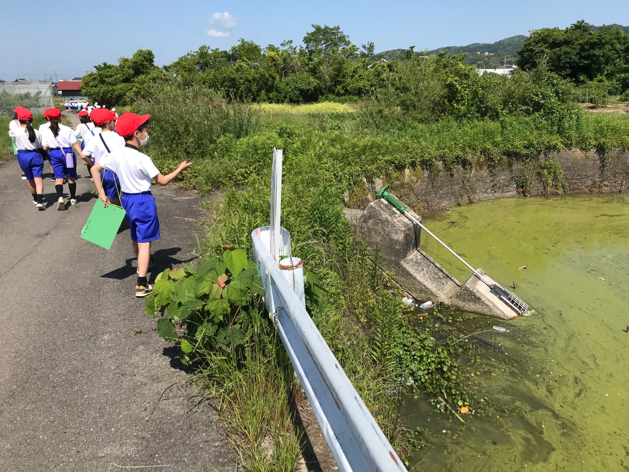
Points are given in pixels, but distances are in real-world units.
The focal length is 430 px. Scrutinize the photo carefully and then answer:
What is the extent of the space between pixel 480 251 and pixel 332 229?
9.70 ft

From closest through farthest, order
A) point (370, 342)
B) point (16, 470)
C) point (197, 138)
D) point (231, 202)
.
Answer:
point (16, 470), point (370, 342), point (231, 202), point (197, 138)

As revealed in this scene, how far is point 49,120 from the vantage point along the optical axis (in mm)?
7043

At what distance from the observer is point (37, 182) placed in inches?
275

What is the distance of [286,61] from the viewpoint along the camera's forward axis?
39.3 meters

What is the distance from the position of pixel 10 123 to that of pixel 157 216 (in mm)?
4508

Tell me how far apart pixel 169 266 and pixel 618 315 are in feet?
17.4

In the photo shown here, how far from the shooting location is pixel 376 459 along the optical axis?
1.17 meters

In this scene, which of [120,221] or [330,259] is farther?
[330,259]

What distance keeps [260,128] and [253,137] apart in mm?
2340

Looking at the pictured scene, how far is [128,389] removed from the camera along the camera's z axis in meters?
2.80

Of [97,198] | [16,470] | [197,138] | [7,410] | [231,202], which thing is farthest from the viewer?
[197,138]

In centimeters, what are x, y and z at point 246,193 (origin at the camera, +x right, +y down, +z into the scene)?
(-100, -63, 632)

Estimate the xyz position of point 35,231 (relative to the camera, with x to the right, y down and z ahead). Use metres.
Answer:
(-3.84, -0.06, 5.91)

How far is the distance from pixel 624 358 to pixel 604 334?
428 mm

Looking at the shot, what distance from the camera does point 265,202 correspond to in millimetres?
5633

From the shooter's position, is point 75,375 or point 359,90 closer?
point 75,375

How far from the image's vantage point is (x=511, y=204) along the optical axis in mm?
9875

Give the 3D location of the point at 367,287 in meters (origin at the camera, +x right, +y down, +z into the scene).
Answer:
(0.61, 0.60, 4.98)

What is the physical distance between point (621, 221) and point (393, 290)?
241 inches

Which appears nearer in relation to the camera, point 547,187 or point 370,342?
point 370,342

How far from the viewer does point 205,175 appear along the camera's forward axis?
8.34m

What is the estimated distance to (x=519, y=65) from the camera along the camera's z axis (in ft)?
147
